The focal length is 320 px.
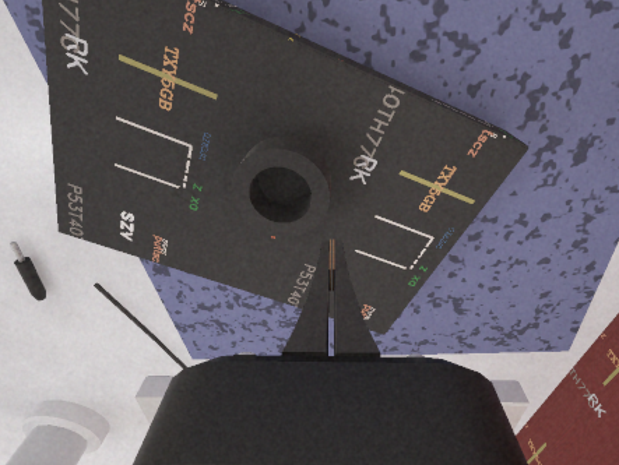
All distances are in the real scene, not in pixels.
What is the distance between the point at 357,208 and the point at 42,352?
369 mm

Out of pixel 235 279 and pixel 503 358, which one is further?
pixel 503 358

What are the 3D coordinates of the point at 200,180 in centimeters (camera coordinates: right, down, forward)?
(-6.1, -2.9, 18.4)

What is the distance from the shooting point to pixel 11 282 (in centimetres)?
29.4

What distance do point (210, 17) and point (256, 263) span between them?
13.7 cm

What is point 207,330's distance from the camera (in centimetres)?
30.5

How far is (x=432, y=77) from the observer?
167 millimetres

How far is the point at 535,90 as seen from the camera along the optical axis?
16.5 centimetres

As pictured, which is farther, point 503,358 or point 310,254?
point 503,358

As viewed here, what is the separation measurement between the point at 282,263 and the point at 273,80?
11.1cm

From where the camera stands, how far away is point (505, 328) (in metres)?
0.269

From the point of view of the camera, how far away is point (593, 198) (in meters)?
0.196

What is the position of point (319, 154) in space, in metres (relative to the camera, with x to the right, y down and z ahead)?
(0.005, -0.041, 0.166)

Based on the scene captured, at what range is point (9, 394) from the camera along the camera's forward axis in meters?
0.405

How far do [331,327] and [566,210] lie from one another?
7.84 inches

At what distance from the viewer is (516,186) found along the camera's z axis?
0.645 ft

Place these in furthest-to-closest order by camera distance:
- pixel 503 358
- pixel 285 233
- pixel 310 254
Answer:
1. pixel 503 358
2. pixel 310 254
3. pixel 285 233
